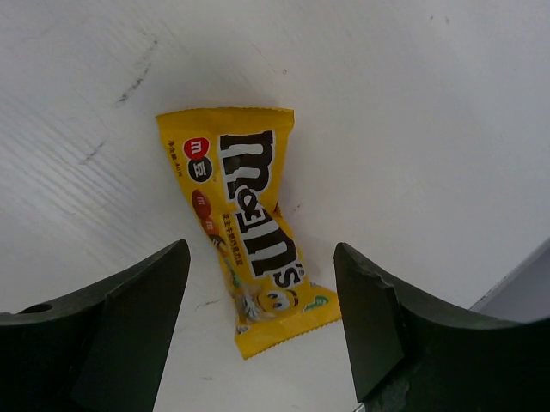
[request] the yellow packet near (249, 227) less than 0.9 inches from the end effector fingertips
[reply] Yep.
